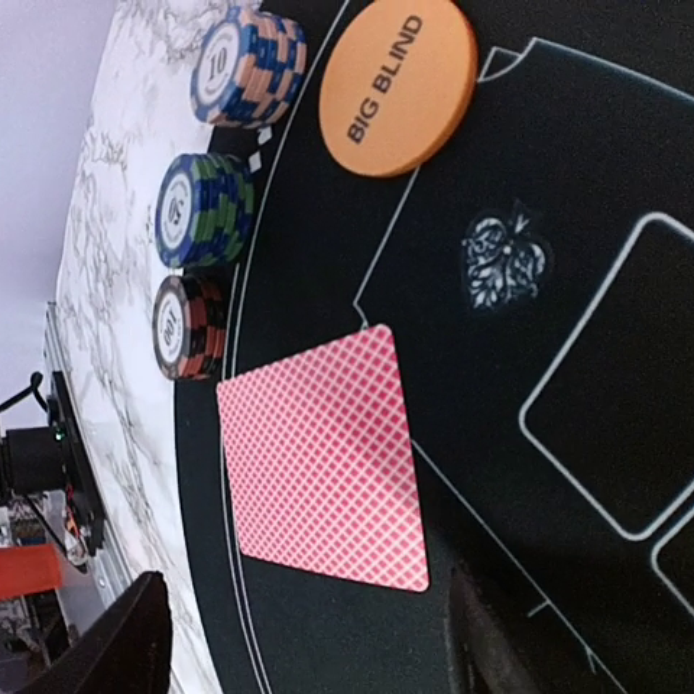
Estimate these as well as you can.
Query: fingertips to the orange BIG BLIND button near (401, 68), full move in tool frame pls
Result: right: 2.1 cm, then up: 10.0 cm, then forward: 5.7 cm
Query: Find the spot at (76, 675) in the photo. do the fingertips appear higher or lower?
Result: higher
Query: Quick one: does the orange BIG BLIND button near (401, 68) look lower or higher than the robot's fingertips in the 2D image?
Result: higher
